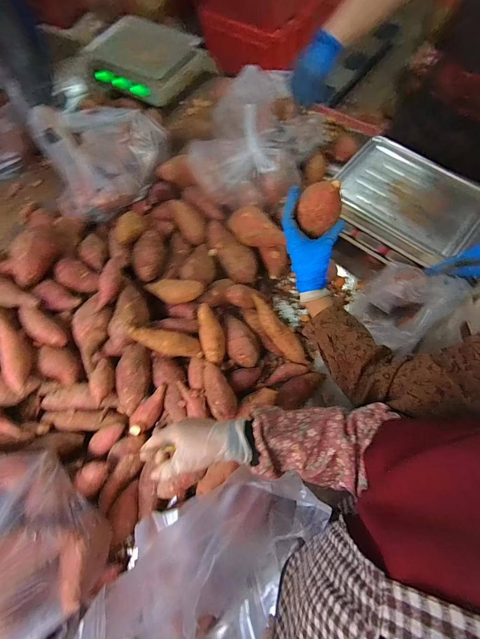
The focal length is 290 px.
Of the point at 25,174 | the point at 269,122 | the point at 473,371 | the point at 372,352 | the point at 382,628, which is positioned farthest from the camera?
the point at 25,174

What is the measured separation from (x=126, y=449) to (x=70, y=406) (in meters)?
0.146

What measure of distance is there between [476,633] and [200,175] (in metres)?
0.769

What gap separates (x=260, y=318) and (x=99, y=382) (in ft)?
1.165

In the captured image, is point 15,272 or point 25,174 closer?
point 15,272

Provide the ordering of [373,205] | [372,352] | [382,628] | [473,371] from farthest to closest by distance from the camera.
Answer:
1. [373,205]
2. [372,352]
3. [473,371]
4. [382,628]

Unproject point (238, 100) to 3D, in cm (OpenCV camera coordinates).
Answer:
(-0.5, -61.6, 81.8)

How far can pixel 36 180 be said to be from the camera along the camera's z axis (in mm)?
948

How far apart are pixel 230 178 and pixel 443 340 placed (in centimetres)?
56.6

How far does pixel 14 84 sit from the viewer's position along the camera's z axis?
861mm

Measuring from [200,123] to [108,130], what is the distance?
0.992 feet

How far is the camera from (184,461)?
1.229 feet

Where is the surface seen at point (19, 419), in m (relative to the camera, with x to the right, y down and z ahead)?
(-0.420, 0.191, 0.554)

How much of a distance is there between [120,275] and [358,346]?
0.508 meters

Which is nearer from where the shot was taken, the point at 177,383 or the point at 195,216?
the point at 177,383

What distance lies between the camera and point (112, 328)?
1.938ft

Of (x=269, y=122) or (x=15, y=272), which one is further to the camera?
(x=269, y=122)

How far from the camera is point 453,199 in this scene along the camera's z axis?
69.6cm

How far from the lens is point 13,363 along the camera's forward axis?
1.804 feet

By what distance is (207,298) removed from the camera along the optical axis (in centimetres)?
67.0

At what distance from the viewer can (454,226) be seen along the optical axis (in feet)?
2.151

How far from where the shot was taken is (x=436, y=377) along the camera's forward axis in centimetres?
36.2

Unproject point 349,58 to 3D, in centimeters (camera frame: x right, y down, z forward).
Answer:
(67.3, -160.7, 179.4)
